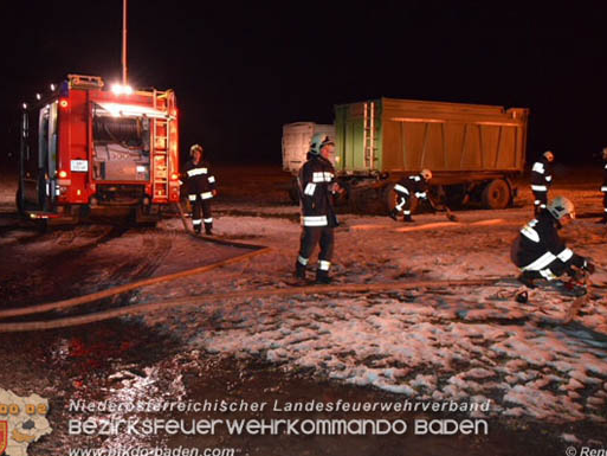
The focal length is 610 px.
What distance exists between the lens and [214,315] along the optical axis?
19.4 ft

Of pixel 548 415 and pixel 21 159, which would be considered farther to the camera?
pixel 21 159

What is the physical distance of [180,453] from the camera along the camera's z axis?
3.32 meters

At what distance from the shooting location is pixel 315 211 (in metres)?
7.06

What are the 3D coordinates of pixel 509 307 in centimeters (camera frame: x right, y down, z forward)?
(209, 80, 612)

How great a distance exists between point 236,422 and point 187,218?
11.2m

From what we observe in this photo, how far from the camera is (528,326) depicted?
5.46 m

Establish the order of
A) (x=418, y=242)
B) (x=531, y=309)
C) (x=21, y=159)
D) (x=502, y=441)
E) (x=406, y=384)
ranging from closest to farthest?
(x=502, y=441) → (x=406, y=384) → (x=531, y=309) → (x=418, y=242) → (x=21, y=159)

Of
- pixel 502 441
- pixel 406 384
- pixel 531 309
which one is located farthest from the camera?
pixel 531 309

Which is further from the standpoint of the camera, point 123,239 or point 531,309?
point 123,239

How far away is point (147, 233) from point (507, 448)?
377 inches

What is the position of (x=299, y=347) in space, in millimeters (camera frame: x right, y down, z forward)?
(-28, 968, 4918)

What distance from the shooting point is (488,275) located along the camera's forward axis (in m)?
7.74

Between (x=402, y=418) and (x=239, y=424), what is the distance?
0.99 m

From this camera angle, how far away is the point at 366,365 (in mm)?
4532

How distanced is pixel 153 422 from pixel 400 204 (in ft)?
34.1

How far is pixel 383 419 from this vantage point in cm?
370

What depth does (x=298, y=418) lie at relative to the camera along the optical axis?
3730mm

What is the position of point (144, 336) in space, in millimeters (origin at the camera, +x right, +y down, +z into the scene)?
(-1385, 952, 5336)

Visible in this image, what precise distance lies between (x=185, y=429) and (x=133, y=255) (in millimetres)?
6124

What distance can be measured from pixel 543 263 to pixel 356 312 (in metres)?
1.96

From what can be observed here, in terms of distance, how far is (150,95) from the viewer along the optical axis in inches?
467

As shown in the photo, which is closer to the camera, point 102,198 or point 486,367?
point 486,367
